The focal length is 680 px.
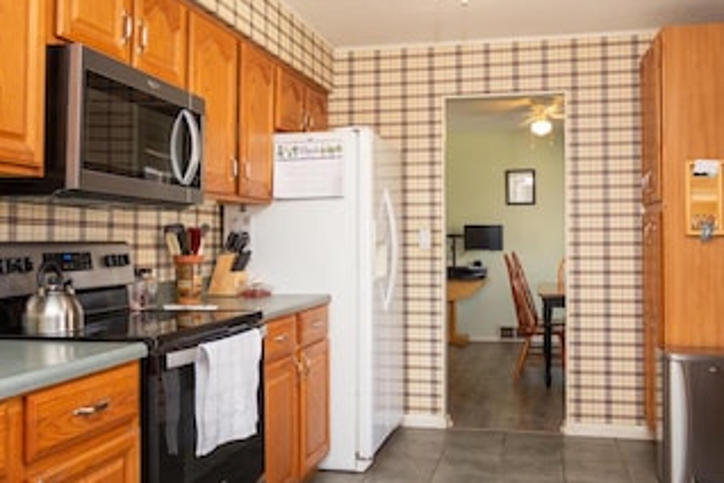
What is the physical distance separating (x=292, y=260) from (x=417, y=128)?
4.43 ft

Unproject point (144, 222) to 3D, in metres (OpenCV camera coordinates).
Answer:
(-0.90, -0.08, 2.88)

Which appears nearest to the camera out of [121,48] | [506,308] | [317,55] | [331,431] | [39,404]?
[39,404]

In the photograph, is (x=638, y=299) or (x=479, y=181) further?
(x=479, y=181)

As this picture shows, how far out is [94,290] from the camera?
2.41 meters

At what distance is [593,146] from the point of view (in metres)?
3.93

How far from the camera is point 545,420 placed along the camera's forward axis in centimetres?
418

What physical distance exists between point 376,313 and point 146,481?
1743mm

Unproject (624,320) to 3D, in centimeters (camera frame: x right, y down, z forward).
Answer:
(153, 45, 386)

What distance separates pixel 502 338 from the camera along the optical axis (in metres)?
7.16

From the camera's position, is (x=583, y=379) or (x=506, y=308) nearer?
(x=583, y=379)

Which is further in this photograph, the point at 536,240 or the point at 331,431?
the point at 536,240

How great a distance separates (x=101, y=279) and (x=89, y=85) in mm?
769

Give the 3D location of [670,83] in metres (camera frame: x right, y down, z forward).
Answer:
(1.53, -0.79, 3.26)

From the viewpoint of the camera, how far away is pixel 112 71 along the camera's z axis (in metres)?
2.02

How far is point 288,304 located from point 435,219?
1578 mm

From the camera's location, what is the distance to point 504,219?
23.9ft

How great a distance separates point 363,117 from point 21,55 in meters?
2.69

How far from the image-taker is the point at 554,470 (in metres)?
3.30

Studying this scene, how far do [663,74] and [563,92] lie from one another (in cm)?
77

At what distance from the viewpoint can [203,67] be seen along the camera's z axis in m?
2.74

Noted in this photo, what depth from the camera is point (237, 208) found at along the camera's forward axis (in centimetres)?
350

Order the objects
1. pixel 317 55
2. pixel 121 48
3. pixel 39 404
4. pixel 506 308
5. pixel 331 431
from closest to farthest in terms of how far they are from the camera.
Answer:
pixel 39 404, pixel 121 48, pixel 331 431, pixel 317 55, pixel 506 308
